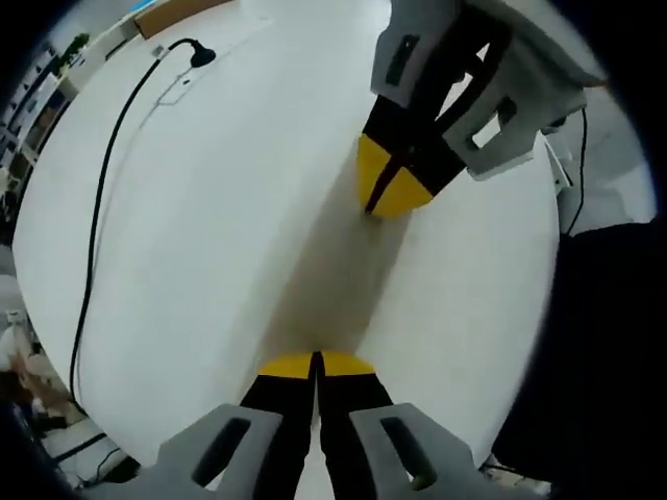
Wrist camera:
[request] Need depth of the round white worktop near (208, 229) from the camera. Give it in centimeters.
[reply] ~15.3 centimetres.
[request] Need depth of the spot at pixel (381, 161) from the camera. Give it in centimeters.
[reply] ~10.5 centimetres.
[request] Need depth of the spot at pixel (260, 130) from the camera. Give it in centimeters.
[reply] ~17.0 centimetres.
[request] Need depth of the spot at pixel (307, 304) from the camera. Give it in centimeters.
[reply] ~15.1 centimetres.
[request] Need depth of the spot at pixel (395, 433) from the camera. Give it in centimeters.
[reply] ~4.8 centimetres.
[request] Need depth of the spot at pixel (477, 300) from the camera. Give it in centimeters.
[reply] ~16.4 centimetres.
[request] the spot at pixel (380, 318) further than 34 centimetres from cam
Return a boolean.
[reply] False
